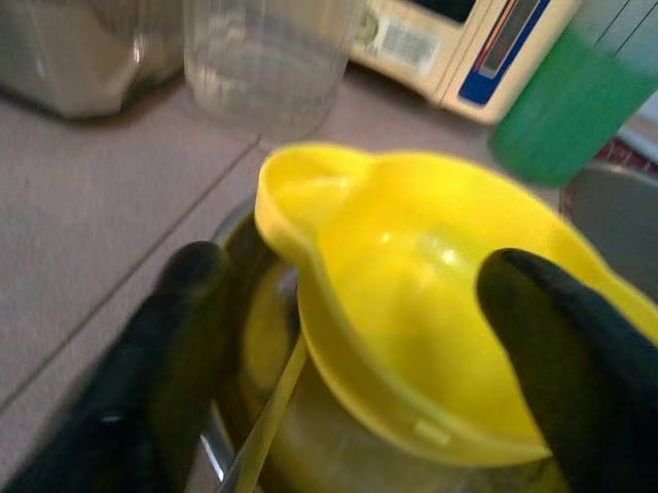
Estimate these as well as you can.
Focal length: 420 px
At what distance from the camera does point (553, 65) appear? Use inches. Use a full sentence. -> In camera coordinates, point (553, 65) has a depth of 8.8 inches.
At what distance from the camera does point (186, 160) appear? Use inches. Use a full sentence. -> In camera coordinates, point (186, 160) has a depth of 8.4 inches.
At what distance from the camera does point (156, 43) appear? Use inches. Use a full sentence. -> In camera coordinates, point (156, 43) has a depth of 7.7 inches.
At what distance from the camera does point (86, 100) appear? Use inches. Use a full sentence. -> In camera coordinates, point (86, 100) has a depth of 7.3 inches.
At what distance from the camera does point (182, 54) appear? Use inches. Use a full sentence. -> In camera coordinates, point (182, 54) has a depth of 8.3 inches.
At what distance from the camera does point (282, 126) appear? Use inches. Use a full sentence. -> In camera coordinates, point (282, 126) has a depth of 9.1 inches.
